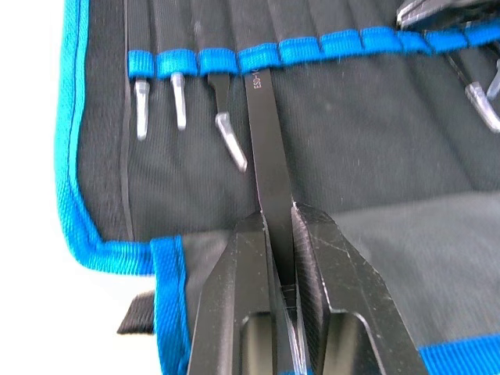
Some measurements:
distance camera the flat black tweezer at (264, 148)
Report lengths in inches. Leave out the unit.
4.1
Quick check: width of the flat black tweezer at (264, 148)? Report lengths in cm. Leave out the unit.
1.0
